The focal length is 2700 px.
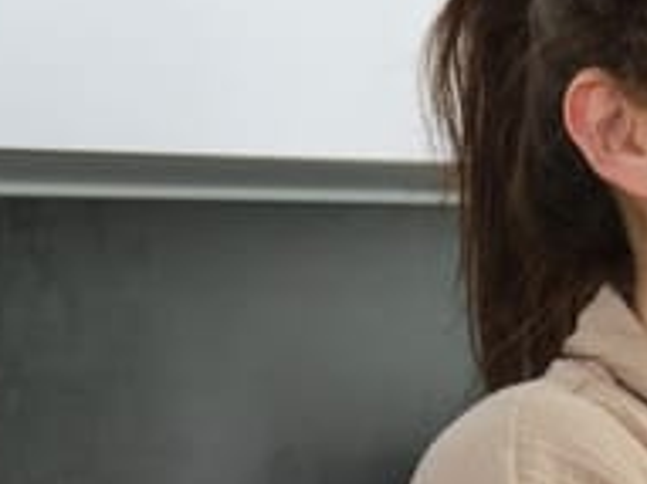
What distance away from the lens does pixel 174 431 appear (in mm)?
1945

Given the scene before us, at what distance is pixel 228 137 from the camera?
1551mm

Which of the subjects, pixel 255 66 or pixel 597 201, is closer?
pixel 597 201

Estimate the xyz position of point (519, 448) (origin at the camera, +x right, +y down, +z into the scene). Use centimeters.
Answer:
(7, 7, 95)

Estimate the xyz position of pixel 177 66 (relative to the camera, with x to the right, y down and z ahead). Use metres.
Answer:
(-0.08, -0.10, 1.53)

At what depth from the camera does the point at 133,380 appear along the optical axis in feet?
6.34

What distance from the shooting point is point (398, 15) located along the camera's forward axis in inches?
63.4

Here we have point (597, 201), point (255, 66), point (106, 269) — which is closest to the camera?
point (597, 201)

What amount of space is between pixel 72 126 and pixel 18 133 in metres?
0.03

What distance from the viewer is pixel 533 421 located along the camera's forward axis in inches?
37.8

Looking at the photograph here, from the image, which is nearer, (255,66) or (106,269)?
(255,66)

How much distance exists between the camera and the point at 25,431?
1.89 metres

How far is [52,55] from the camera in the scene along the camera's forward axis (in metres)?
1.49

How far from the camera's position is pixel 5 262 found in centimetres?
188

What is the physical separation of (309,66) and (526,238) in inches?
18.7

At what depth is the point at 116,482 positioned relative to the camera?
1.92 meters

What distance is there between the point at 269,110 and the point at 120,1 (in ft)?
0.37

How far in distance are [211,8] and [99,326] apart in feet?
1.41

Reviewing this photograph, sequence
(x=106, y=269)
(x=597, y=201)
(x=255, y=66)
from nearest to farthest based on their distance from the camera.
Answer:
(x=597, y=201), (x=255, y=66), (x=106, y=269)

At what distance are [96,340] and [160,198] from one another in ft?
0.37

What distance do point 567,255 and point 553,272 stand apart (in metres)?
0.01

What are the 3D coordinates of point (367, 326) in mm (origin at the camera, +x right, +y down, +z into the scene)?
(33, 64, 2042)
